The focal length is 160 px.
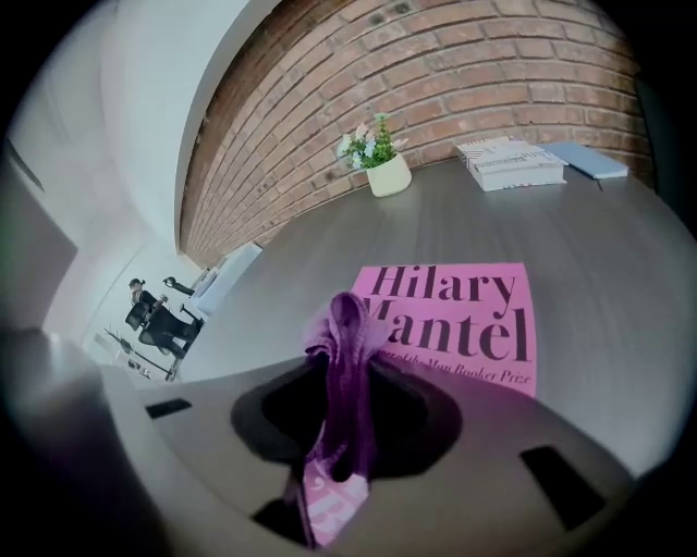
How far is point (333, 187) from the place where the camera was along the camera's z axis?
593 mm

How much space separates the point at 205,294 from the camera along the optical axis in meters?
0.84

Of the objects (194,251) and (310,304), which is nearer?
(310,304)

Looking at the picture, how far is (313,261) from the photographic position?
13.51 inches

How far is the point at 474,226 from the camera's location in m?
0.18

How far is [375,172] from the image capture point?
14.02 inches

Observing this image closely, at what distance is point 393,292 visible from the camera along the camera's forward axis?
0.15 metres

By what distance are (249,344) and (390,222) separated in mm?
343

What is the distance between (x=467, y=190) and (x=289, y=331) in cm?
38.9

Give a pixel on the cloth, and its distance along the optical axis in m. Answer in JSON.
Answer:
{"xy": [343, 359], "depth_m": 0.092}

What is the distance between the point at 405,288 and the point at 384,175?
1.077ft

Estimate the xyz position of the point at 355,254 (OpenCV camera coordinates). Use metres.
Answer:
(0.015, -0.035, 0.281)

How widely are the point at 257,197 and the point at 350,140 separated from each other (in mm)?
692

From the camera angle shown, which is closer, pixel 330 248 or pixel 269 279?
pixel 330 248

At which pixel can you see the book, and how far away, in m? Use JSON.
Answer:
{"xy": [468, 316], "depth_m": 0.099}

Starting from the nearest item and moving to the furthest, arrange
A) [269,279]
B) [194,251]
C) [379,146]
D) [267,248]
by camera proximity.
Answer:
[379,146]
[269,279]
[267,248]
[194,251]

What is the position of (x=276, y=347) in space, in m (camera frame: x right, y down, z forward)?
(-0.106, 0.110, 0.222)

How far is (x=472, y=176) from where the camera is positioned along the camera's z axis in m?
0.26

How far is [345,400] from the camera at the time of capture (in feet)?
0.28
